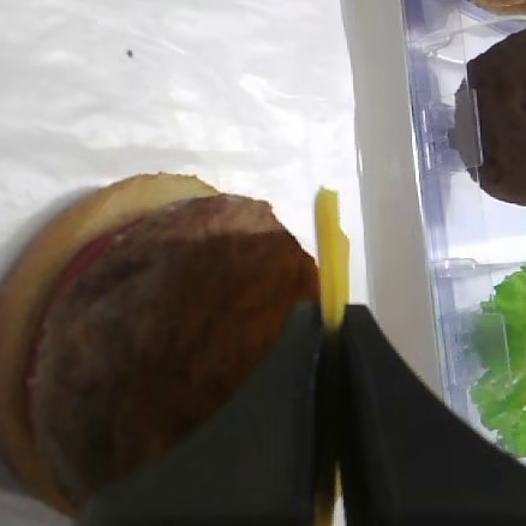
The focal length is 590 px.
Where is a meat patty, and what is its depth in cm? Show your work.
Position in the image: (161, 328)
Edge pixels: (40, 450), (274, 216)
Size in the image = sqrt((274 - 40)^2 + (450 - 216)^2) = 331 px
Physical size ≈ 7.8 cm
Distance = focal length * physical size / size in the image = 590 * 7.8 / 331 = 13.9 cm
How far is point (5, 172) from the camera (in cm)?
15.0
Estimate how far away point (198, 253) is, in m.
0.14
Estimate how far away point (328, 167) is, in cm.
24.3
